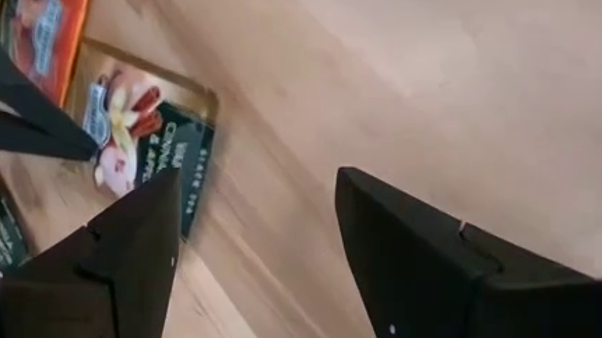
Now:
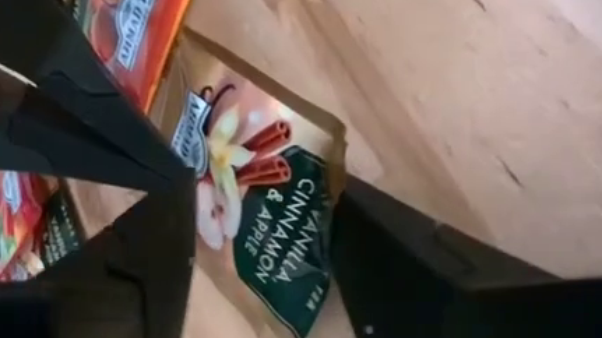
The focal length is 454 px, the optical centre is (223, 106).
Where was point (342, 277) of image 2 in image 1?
on the gripper
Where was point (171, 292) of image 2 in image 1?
on the gripper
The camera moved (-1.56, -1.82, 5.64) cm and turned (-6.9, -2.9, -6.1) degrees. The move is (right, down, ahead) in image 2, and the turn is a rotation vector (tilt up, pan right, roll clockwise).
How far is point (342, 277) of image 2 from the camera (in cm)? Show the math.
Same point in image 1: it moves with the camera, so can't triangulate
Depth by eye ≈ 9.1 cm
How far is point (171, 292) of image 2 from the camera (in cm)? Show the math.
Same point in image 1: it moves with the camera, so can't triangulate
Depth by eye ≈ 7.6 cm
